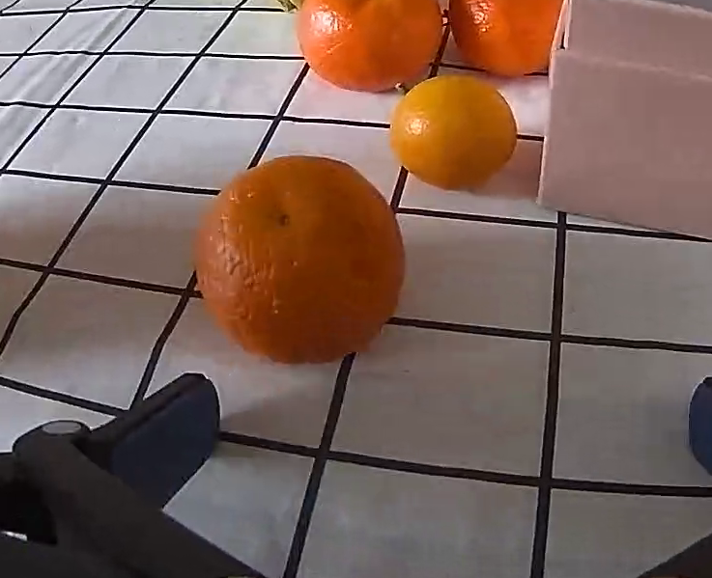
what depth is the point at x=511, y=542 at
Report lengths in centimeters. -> It's 13.7 centimeters away.
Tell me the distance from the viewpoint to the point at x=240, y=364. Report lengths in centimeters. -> Roughly 17.3 centimeters from the viewpoint.
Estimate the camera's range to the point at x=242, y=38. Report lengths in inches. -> The depth is 11.1 inches.
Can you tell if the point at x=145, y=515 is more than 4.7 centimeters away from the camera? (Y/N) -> Y
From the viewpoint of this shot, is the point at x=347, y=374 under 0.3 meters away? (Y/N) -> Y
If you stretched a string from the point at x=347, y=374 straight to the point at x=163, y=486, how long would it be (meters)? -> Somewhere around 0.061 meters.
